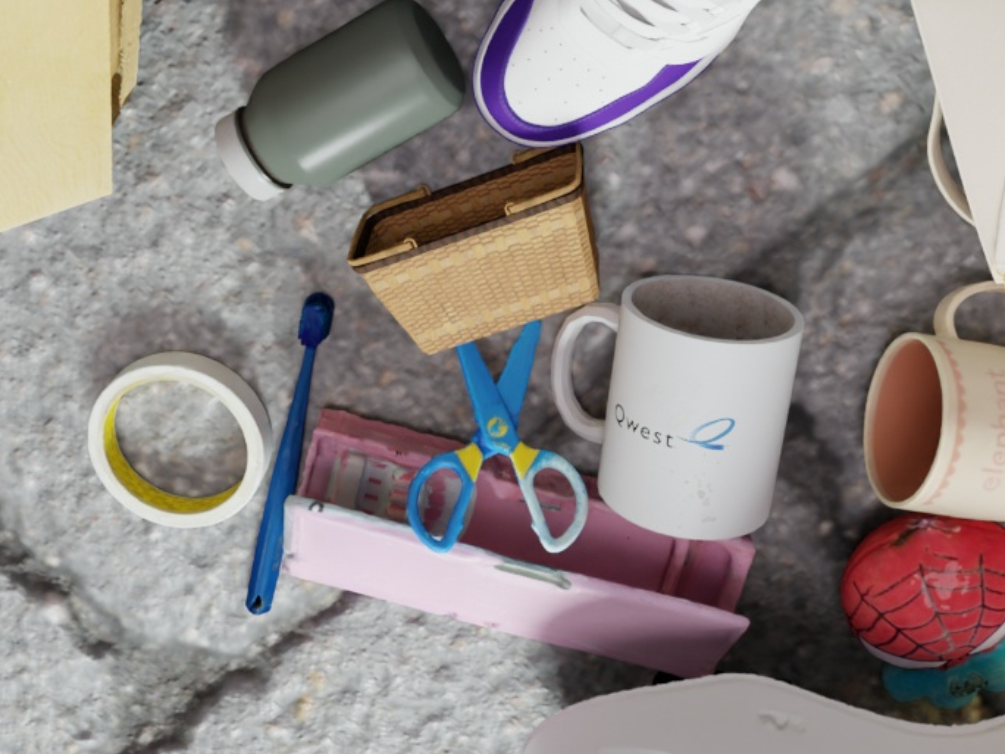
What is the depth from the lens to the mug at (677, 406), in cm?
63.9
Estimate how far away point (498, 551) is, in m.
0.633
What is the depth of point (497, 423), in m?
0.636
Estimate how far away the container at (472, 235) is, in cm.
63.1
